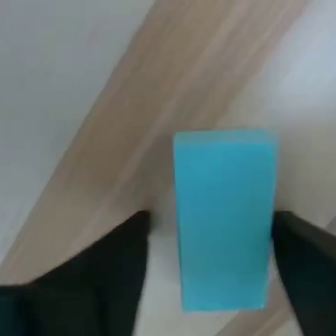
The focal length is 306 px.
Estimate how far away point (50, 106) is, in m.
0.081
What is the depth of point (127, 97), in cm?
8.1
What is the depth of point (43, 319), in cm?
4.1
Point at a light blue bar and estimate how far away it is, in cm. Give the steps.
Location: (225, 218)
Edge pixels: (177, 220), (272, 220)
Size in the image = 272 − 177 = 95 px
Physical size ≈ 2.7 cm
Distance = focal length × physical size ÷ size in the image = 306 × 2.7 ÷ 95 = 8.7 cm
